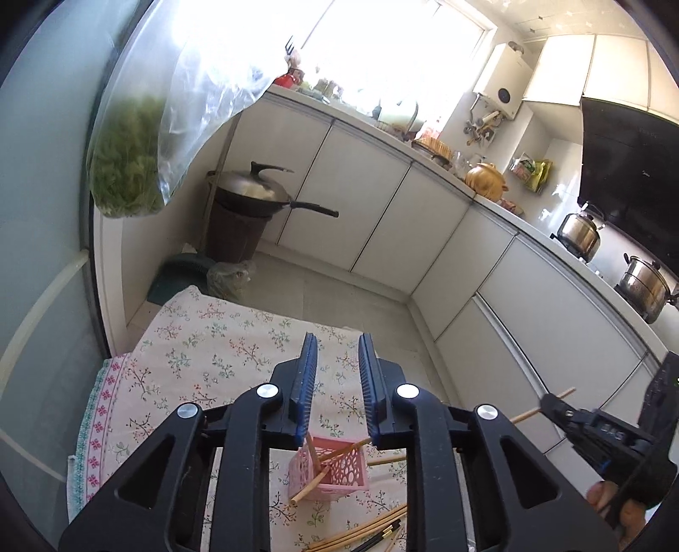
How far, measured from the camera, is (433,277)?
134.6 centimetres

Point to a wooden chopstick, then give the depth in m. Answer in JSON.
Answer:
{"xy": [318, 477], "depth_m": 0.231}

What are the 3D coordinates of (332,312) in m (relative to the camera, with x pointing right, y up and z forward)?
(-0.029, -0.156, 1.182)

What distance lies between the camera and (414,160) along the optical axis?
1.081 meters

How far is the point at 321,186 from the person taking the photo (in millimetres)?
1112

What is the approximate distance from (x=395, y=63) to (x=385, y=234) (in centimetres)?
122.1

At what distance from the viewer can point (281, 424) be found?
0.227 feet

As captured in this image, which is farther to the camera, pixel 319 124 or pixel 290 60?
pixel 290 60

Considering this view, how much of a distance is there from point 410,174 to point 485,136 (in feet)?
3.206

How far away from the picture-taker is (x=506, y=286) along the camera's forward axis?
0.879 meters

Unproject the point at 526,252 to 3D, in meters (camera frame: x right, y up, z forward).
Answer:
(0.722, 0.096, 0.818)

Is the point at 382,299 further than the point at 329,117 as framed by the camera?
Yes

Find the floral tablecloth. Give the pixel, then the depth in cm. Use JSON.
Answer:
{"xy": [204, 339], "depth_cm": 42.7}

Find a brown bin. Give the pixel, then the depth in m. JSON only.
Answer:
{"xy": [234, 235], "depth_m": 0.910}

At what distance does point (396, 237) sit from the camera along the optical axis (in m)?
1.289

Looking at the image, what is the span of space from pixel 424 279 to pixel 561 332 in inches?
34.69

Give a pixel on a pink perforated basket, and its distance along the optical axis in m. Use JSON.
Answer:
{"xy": [339, 468], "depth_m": 0.300}

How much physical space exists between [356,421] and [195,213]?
97.9cm

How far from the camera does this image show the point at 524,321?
75.1cm

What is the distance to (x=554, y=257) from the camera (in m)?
0.690

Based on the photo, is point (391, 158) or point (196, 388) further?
point (391, 158)
